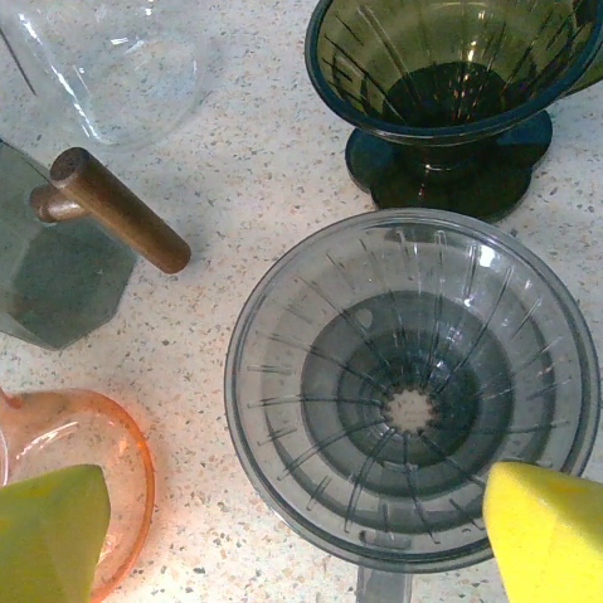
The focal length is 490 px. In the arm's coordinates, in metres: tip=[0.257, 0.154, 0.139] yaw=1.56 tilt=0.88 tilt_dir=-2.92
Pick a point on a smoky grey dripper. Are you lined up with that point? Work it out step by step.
Smoky grey dripper: at (412, 389)
Where the gripper would land if lowered straight down: (349, 495)
Gap right in the picture ≈ 0.021 m
Gap up in the picture ≈ 0.045 m
Picture right, in the arm's axes = (cos(yaw), sin(yaw)) = (cos(1.56), sin(1.56)) = (0.011, 1.000)
Picture up, in the arm's axes = (-sin(yaw), cos(yaw)) = (-1.000, 0.011)
Move = gap right × picture right + gap up × picture up = 0.021 × (0.011, 1.000) + 0.045 × (-1.000, 0.011) = (-0.045, 0.021) m
New position = tip + move = (0.257, 0.154) + (-0.045, 0.021) = (0.212, 0.175) m
Distance to move = √((-0.045)² + 0.021²) = 0.050 m
Lined up (within 0.02 m)? 0.050 ≥ 0.02, so no
